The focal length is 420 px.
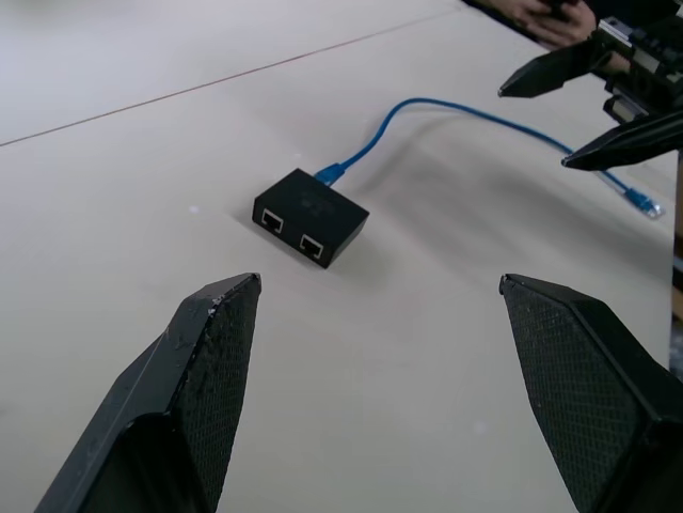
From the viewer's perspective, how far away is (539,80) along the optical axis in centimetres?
25.6

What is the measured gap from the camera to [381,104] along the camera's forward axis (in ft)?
1.182

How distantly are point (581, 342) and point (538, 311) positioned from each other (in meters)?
0.016

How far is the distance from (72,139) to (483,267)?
0.253 metres

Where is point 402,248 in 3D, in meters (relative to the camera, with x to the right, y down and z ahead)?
(0.037, -0.006, 0.255)

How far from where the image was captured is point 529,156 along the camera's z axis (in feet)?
1.226

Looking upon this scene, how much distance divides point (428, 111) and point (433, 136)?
1.52 inches

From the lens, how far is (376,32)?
45.8 cm

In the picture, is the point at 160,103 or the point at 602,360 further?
the point at 160,103

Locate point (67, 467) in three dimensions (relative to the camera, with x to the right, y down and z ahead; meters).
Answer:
(-0.036, 0.028, 0.055)

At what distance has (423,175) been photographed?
1.014 feet

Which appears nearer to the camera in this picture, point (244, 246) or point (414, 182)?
point (244, 246)

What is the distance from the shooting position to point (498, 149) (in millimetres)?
366

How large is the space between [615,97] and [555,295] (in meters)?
0.248

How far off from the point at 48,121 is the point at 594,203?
404 millimetres

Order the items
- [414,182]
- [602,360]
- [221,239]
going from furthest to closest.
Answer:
[414,182] > [221,239] > [602,360]

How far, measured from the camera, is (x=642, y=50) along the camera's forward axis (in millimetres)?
230

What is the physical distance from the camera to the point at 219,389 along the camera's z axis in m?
0.071

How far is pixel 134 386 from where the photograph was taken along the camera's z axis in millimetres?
61

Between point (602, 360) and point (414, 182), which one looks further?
point (414, 182)

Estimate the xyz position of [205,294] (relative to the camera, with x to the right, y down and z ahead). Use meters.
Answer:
(-0.026, 0.007, 0.080)

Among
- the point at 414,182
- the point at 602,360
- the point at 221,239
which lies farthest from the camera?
the point at 414,182

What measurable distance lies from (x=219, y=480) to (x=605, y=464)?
0.062m
